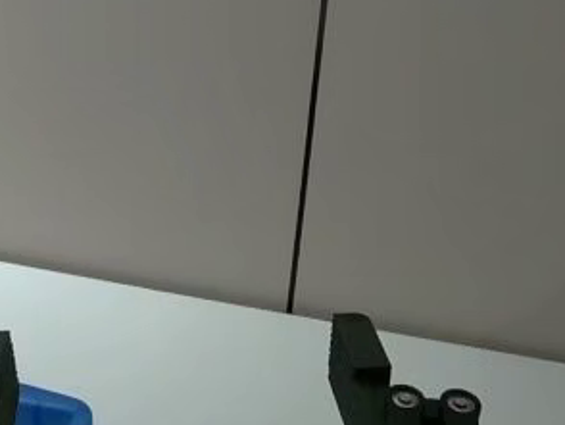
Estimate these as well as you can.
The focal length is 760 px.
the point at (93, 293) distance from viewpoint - 21.9 in
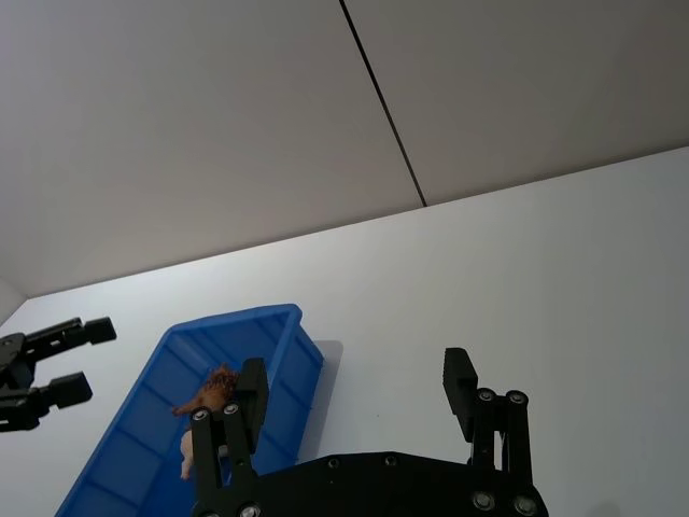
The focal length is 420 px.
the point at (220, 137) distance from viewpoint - 23.0 in
